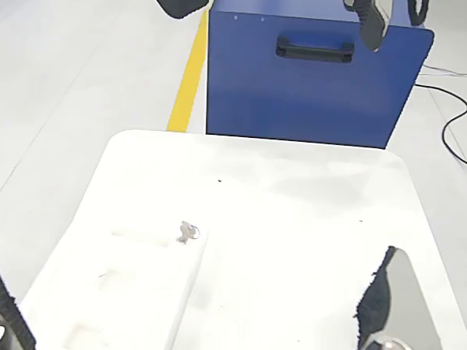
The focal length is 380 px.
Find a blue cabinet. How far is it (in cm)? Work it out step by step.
Location: (313, 68)
Edge pixels: (208, 52), (422, 65)
Span in the image = √((422 - 208)² + (65 - 52)²) = 214 px
Real span ≈ 40.8 cm
Depth = focal length · real span / span in the image = 380 · 40.8 / 214 = 72.4 cm
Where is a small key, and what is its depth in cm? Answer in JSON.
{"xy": [187, 234], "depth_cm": 57.4}
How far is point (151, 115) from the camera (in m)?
1.924
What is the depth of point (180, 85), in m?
2.110
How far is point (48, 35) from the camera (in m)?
2.563
